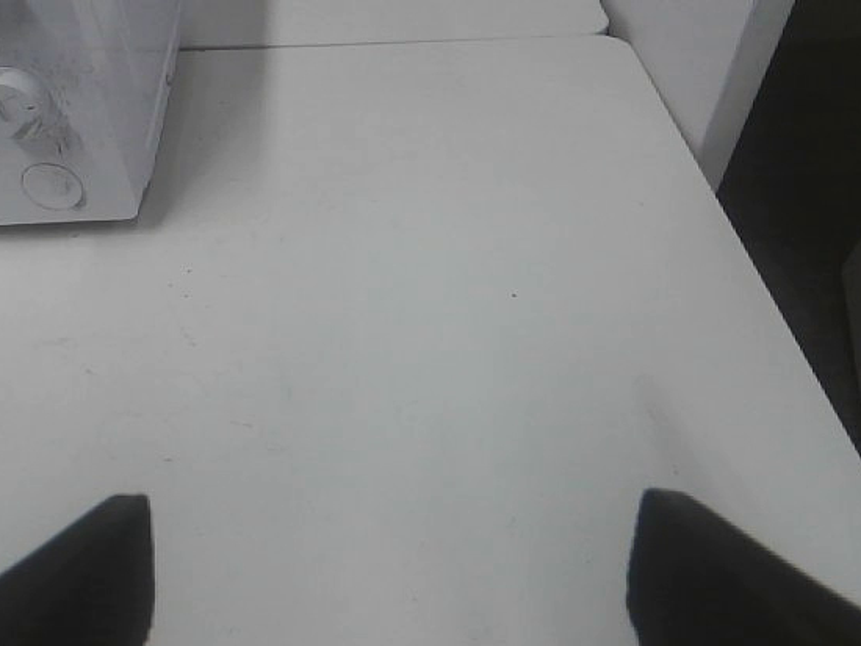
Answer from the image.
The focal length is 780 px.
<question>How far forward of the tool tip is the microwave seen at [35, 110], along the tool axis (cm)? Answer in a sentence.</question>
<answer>Along where the gripper points, the separation between its tips and the microwave seen at [35, 110] is 35.2 cm.</answer>
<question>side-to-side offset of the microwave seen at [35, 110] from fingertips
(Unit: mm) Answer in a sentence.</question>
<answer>Lining my fingers up with the microwave seen at [35, 110] takes a sideways move of 188 mm to the left.</answer>
